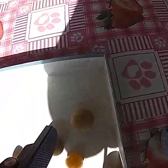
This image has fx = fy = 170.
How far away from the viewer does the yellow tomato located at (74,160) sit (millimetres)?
Roughly 180 millimetres.

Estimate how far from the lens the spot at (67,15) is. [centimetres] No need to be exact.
Roughly 27 centimetres.

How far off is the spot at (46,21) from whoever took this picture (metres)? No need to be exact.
Roughly 0.27 metres.

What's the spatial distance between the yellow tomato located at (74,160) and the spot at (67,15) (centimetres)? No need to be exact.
Roughly 22 centimetres.

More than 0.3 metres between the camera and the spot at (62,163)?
Nope.

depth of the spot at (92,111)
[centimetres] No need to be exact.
Roughly 21 centimetres.

